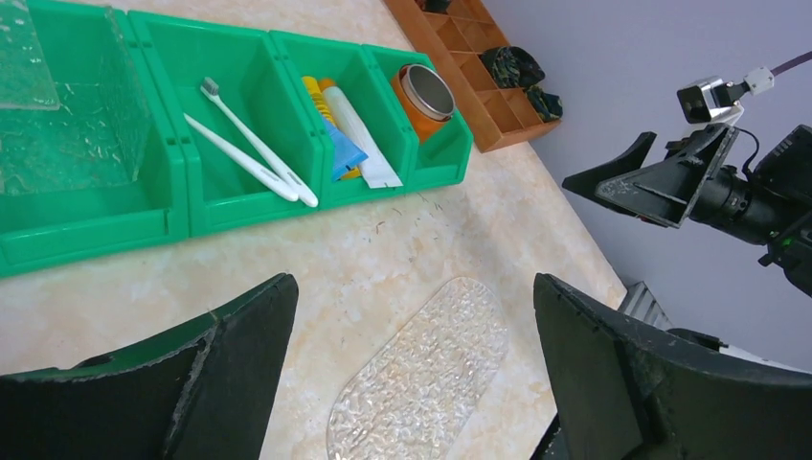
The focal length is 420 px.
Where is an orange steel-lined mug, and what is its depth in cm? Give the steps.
Position in the image: (421, 88)
Opposite edges: (409, 64), (441, 128)
Apparent size = sqrt((441 - 409)^2 + (128 - 64)^2) = 72 px
Physical size ≈ 8.8 cm
Distance from the camera = focal length * physical size / apparent size = 420 * 8.8 / 72 = 51.3 cm
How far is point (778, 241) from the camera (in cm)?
40.8
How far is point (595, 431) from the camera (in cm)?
9.9
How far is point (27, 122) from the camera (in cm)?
31.3
